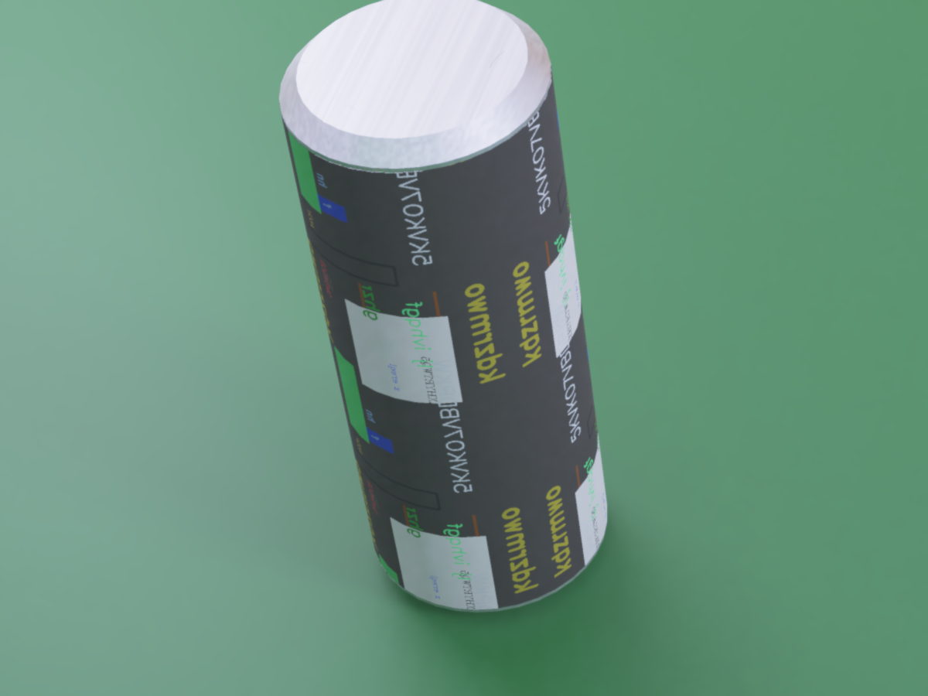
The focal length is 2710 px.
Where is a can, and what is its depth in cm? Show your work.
Location: (451, 296)
Edge pixels: (325, 320), (578, 288)
Span in the image = √((578 − 325)² + (320 − 288)²) = 255 px
Actual span ≈ 5.2 cm
Distance = focal length × actual span / span in the image = 2710 × 5.2 / 255 = 55.3 cm
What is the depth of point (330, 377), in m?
0.656
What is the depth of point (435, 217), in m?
0.513
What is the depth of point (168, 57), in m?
0.759
